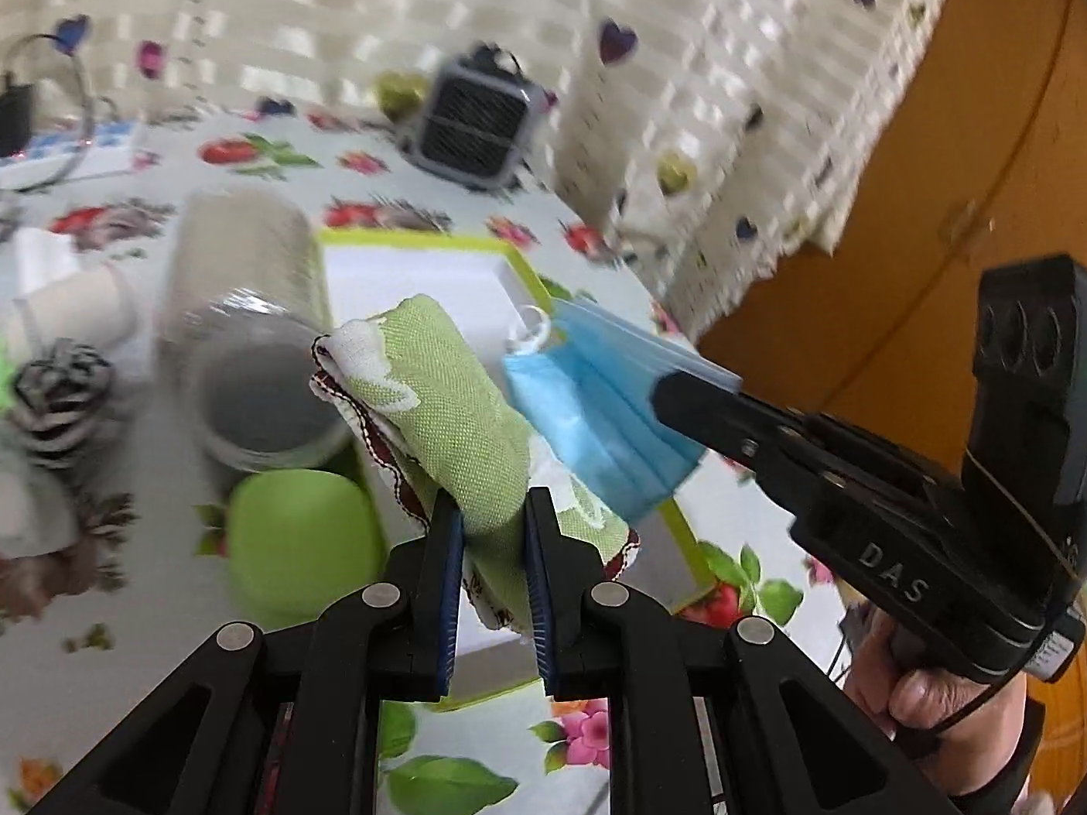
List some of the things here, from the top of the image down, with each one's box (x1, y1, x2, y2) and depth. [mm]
1. small black heater: [408, 43, 547, 191]; 427 mm
2. clear plastic container: [157, 187, 326, 382]; 201 mm
3. white tray: [321, 231, 712, 701]; 360 mm
4. green plastic lid: [227, 469, 385, 628]; 135 mm

